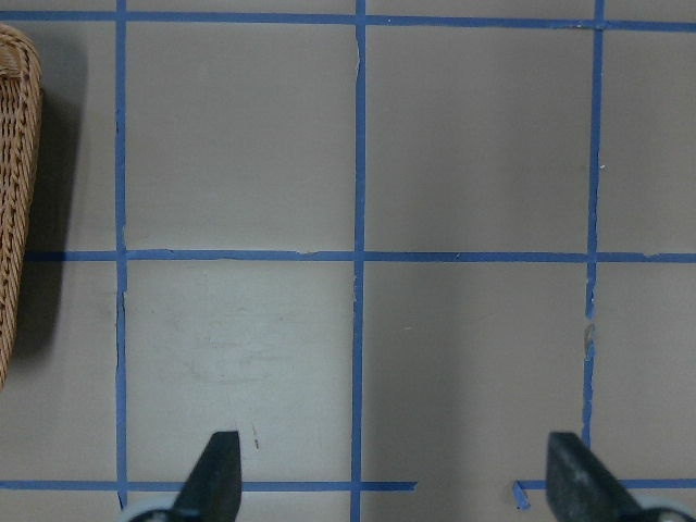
Checking: how far is the point at (670, 309) from my camera right now? Tell me briefly.
Depth: 52.4 centimeters.

From this vantage point, how far off is the point at (433, 347)? Tell me briefly.
About 51.9 centimeters.

What is the distance between the camera and the point at (532, 457)? Answer in a sentence.
The point at (532, 457) sits about 52.5 centimeters away.

camera to the point at (435, 344) distance pls
Answer in a sentence.
It's about 51.9 centimeters away.

Using depth, how far is the point at (22, 322) from the point at (79, 286)? Answer in a sentence.
I'd say 6.9 centimeters.

Check whether the distance from the camera to the point at (22, 322) exceeds 30 centimeters.
yes

Let me know the depth of the point at (79, 286). Tell me briefly.
Estimated at 50.7 centimeters.

